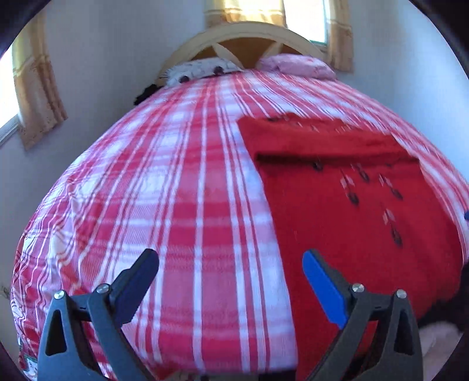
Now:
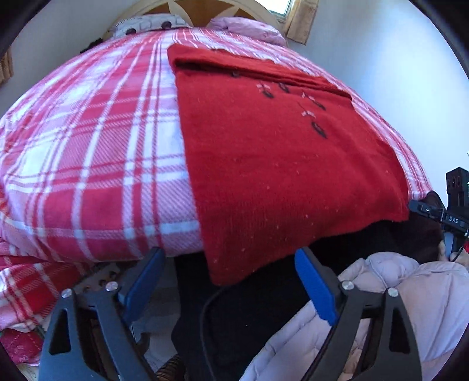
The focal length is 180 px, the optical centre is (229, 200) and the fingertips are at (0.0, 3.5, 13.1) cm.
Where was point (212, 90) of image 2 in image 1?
[302, 205]
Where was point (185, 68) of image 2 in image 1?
[267, 161]
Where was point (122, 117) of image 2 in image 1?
[221, 254]
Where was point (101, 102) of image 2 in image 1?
[188, 218]
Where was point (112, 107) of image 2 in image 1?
[204, 232]
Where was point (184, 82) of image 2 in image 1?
[273, 194]
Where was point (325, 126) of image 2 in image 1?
[403, 227]
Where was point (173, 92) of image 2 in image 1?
[265, 210]
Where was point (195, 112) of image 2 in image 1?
[295, 252]
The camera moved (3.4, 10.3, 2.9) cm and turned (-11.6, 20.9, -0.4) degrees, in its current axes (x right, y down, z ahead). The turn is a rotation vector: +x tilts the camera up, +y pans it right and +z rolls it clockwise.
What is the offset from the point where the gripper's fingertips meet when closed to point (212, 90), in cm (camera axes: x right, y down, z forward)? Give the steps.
In image 1: (302, 205)
Lens distortion: too large to triangulate
Depth by eye ≈ 19.5 cm
Right of the camera ≈ -2.2 cm
Down from the camera ≈ -13.8 cm
Offset = (right, down, depth) − fingertips = (-2.2, -13.8, 19.5) − (0.0, 3.5, 13.1) = (-2.2, -17.3, 6.4) cm
Would closing now pinch that exact spot? no
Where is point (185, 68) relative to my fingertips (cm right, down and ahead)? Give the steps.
In image 1: (267, 161)
Lens distortion: too large to triangulate
Depth by eye ≈ 21.9 cm
Right of the camera ≈ -6.8 cm
Down from the camera ≈ -20.7 cm
Offset = (right, down, depth) − fingertips = (-6.8, -20.7, 21.9) − (0.0, 3.5, 13.1) = (-6.8, -24.2, 8.8) cm
Would closing now pinch that exact spot? no
